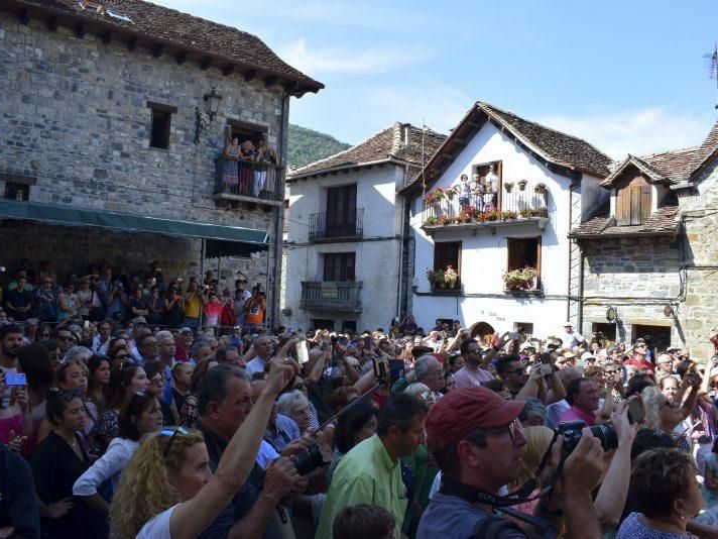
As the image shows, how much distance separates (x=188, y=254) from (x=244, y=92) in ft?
15.9

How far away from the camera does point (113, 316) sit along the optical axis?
14722 mm

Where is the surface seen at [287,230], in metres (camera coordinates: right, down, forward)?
(-3.09, -1.69, 30.00)

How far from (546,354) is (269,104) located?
12.5 m

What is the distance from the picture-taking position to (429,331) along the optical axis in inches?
947

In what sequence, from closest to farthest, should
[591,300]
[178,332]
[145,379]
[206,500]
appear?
[206,500] < [145,379] < [178,332] < [591,300]

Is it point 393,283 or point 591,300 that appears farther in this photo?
point 393,283

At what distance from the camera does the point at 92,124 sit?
16.7 m

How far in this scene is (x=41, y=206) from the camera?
1361 cm

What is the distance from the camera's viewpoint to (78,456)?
418 centimetres

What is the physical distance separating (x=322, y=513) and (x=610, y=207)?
19317mm

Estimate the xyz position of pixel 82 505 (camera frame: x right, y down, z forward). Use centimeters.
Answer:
(-158, 134, 392)

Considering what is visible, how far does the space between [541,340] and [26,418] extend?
16728 millimetres

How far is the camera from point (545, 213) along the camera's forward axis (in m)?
21.7

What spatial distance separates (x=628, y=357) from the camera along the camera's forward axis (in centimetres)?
1484

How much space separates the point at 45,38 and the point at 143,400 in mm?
14700

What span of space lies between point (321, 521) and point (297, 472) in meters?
0.79

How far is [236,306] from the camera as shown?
16965mm

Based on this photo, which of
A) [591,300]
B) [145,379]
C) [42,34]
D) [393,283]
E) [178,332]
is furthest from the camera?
[393,283]

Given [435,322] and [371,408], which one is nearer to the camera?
[371,408]

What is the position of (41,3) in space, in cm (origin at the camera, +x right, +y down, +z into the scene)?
(-735, -616, 1590)

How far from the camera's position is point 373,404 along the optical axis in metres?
4.59

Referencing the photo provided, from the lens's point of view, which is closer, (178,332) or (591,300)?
(178,332)
